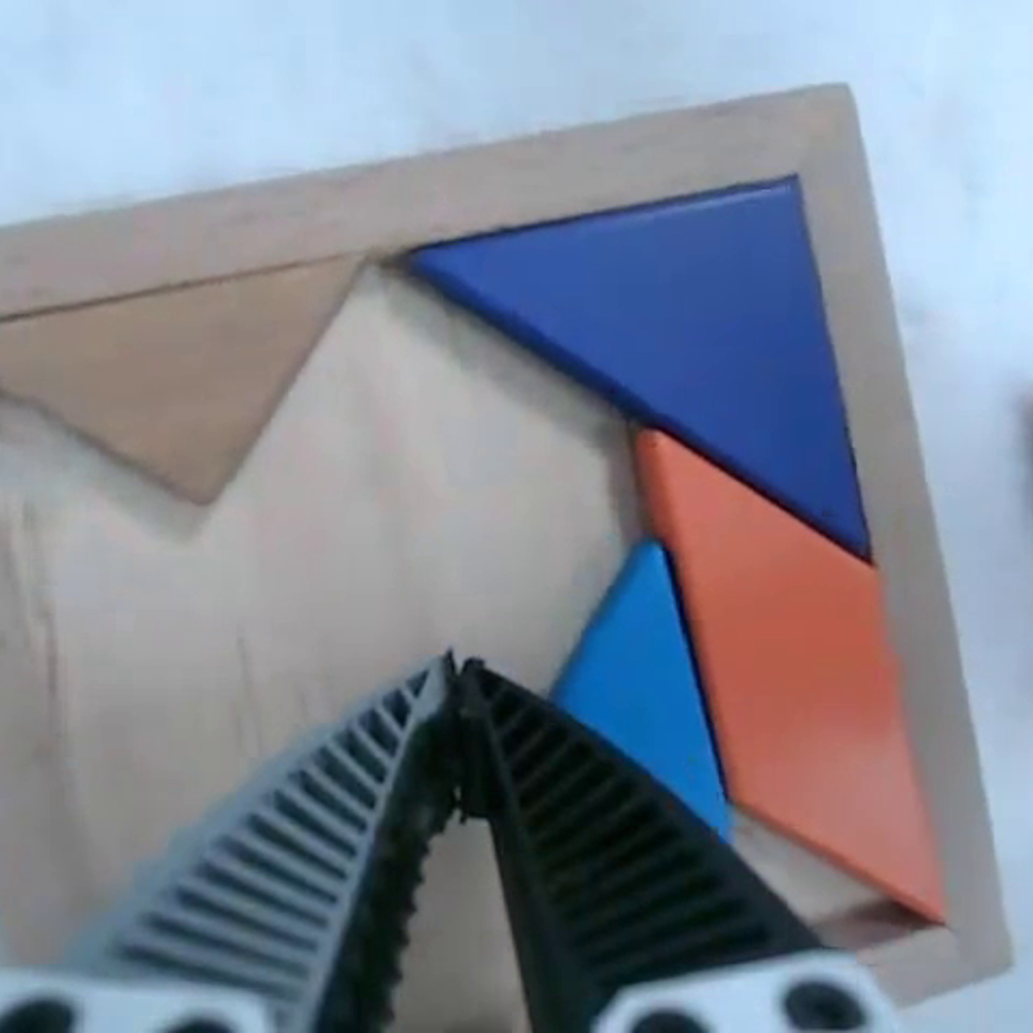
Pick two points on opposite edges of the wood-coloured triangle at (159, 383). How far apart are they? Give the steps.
Actual size ≈ 2.2 cm
Opposite edges: (143, 294), (179, 490)
Apparent size = sqrt((179 - 143)^2 + (490 - 294)^2) = 199 px
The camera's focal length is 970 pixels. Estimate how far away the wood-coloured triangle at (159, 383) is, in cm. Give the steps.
Depth = focal length * actual size / apparent size = 970 * 2.2 / 199 = 10.7 cm
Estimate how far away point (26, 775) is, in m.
0.113
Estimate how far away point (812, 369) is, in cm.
12.0
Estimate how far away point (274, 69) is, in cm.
11.7
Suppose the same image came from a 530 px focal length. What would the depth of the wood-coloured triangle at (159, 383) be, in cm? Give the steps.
Depth = focal length * actual size / apparent size = 530 * 2.2 / 199 = 5.9 cm
